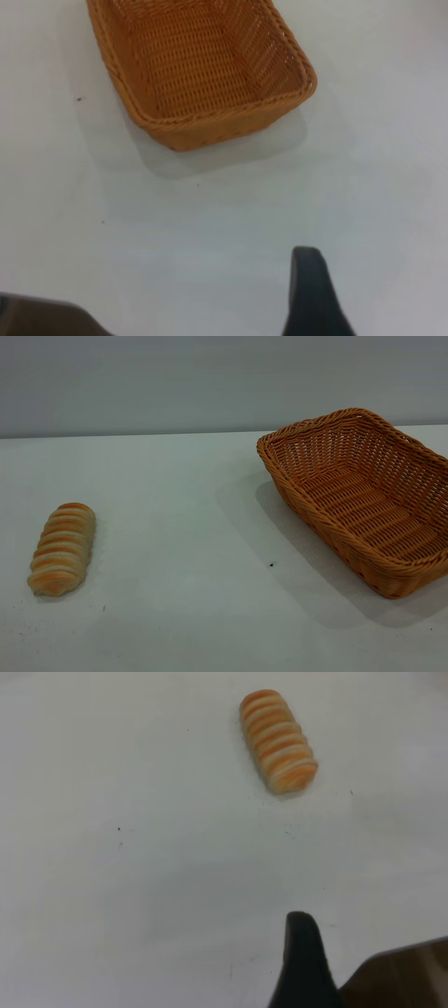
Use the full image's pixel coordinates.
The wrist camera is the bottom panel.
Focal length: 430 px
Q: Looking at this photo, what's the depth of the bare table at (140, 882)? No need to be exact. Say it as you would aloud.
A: Four hundred sixty-four millimetres
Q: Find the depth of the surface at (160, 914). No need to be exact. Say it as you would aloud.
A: Four hundred forty-seven millimetres
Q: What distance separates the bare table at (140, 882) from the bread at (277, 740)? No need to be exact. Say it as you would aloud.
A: Two hundred twenty-two millimetres
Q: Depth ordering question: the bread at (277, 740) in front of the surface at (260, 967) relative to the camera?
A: No
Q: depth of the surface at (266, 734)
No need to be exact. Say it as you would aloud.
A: Five hundred millimetres
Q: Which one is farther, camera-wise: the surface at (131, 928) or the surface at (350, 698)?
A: The surface at (350, 698)
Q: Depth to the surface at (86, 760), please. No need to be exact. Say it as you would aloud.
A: Five hundred forty-five millimetres
